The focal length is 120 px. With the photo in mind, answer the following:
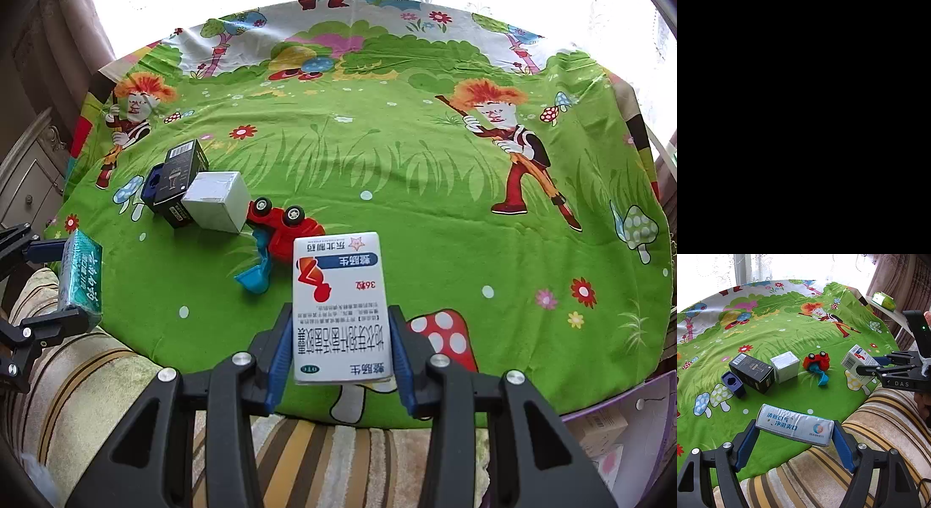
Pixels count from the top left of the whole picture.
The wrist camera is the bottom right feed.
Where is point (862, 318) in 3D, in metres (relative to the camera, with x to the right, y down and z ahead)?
(0.257, -0.273, 0.429)

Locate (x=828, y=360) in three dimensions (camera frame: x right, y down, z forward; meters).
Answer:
(0.050, -0.043, 0.241)

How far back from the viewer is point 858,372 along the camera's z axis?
0.675ft

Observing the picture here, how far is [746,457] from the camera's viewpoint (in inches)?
2.77

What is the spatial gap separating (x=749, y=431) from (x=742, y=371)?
0.132 m

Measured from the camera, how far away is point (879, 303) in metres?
0.491

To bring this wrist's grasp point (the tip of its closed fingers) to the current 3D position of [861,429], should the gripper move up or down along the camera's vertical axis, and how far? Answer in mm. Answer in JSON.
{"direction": "down", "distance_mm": 22}

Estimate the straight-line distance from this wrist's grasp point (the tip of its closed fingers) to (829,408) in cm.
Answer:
10.0

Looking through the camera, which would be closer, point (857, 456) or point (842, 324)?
point (857, 456)

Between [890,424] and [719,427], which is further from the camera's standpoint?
[719,427]

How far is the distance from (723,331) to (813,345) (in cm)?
31.9

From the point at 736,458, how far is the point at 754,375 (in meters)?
0.146

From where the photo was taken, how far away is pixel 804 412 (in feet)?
0.654

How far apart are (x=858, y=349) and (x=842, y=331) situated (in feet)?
0.638

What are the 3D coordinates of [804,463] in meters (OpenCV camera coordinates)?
(0.003, 0.100, 0.121)

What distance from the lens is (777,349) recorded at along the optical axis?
28.5 cm

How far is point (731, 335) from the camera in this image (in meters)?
0.318

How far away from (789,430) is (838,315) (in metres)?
0.499

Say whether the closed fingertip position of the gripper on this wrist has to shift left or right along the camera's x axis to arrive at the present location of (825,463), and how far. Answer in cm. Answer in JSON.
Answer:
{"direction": "right", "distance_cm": 3.8}

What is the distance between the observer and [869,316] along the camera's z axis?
0.410 meters

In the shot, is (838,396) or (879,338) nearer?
(838,396)

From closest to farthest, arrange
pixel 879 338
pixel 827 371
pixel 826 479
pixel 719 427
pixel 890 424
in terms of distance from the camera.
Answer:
pixel 826 479, pixel 890 424, pixel 719 427, pixel 827 371, pixel 879 338

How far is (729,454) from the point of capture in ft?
0.194

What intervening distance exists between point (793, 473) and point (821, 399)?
138 millimetres

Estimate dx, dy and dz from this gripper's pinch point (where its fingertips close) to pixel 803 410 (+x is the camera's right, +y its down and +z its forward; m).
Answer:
(0.011, 0.007, 0.074)

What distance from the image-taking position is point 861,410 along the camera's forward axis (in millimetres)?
191

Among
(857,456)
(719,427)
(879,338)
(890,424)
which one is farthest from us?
(879,338)
